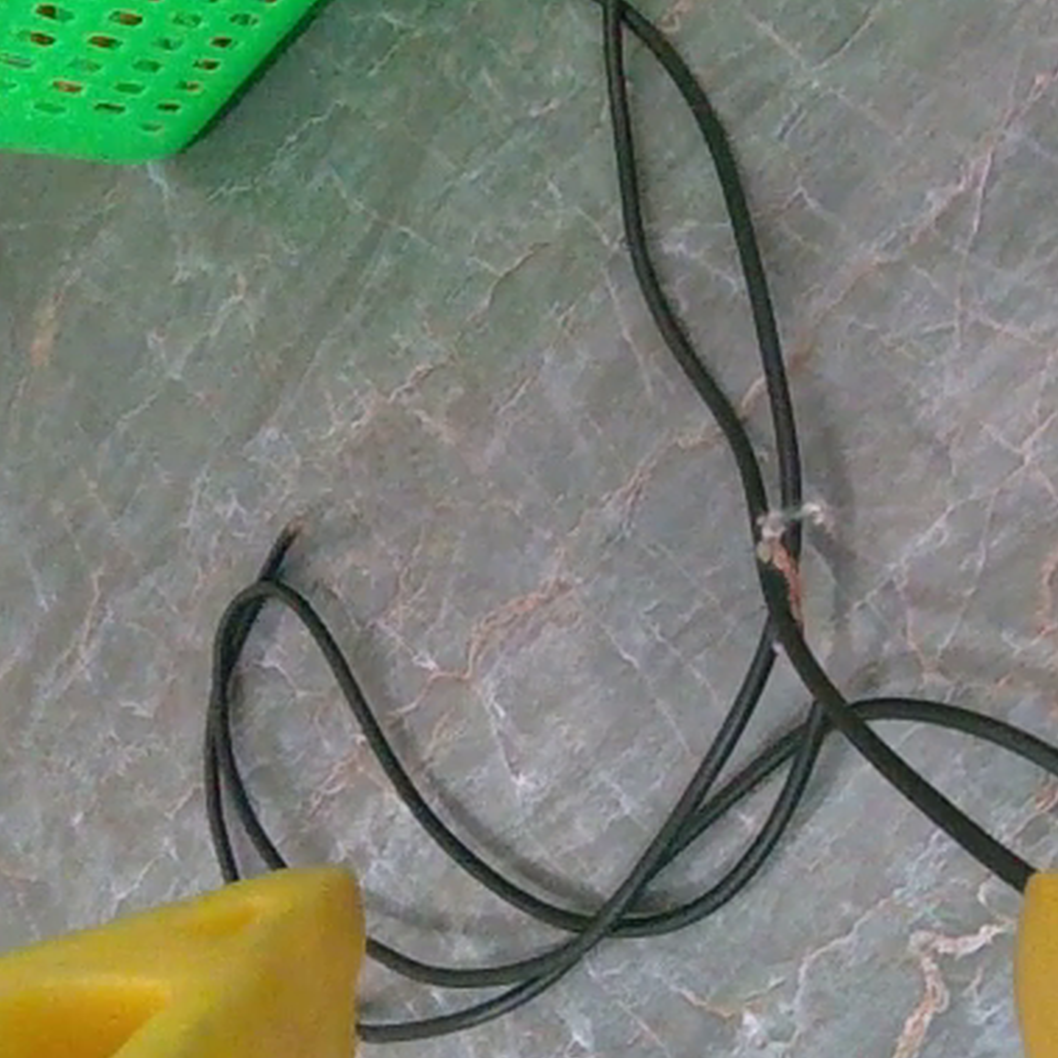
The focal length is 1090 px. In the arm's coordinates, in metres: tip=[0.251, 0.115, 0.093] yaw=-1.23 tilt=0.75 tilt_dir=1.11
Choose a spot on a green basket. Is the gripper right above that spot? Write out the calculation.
Green basket: pixel (60, 4)
Spot straight below the gripper: (988, 781)
Offset right in the picture ≈ -0.145 m
Offset up in the picture ≈ 0.132 m
Picture right, in the arm's axes = (cos(yaw), sin(yaw)) = (cos(-1.23), sin(-1.23)) = (0.334, -0.942)
Picture up, in the arm's axes = (-sin(yaw), cos(yaw)) = (0.942, 0.334)
Move = offset right × picture right + offset up × picture up = -0.145 × (0.334, -0.942) + 0.132 × (0.942, 0.334) = (0.076, 0.181) m
Goal = tip + move = (0.251, 0.115) + (0.076, 0.181) = (0.327, 0.296) m
Distance to move = √(0.076² + 0.181²) = 0.196 m
Lined up (within 0.02 m)? 0.196 ≥ 0.02, so no
